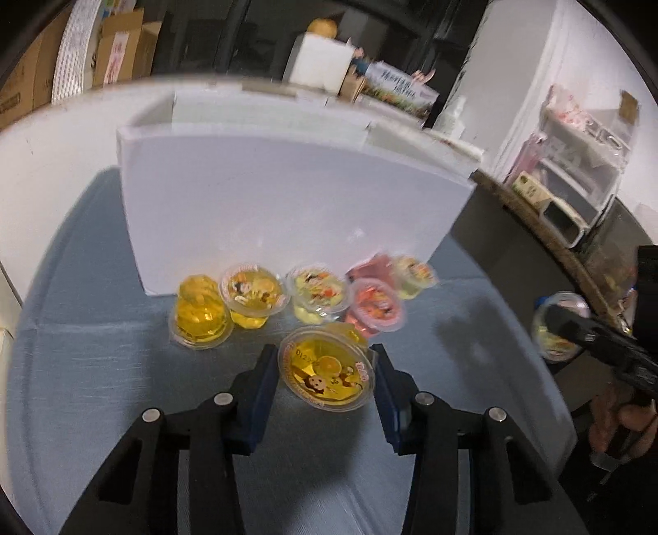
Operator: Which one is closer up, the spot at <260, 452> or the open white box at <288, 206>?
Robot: spot at <260, 452>
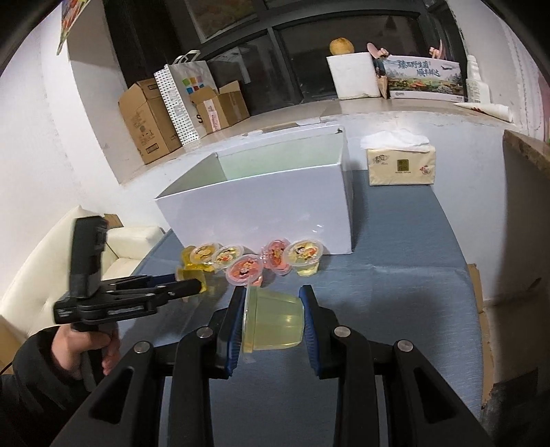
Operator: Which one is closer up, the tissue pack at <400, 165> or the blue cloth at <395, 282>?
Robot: blue cloth
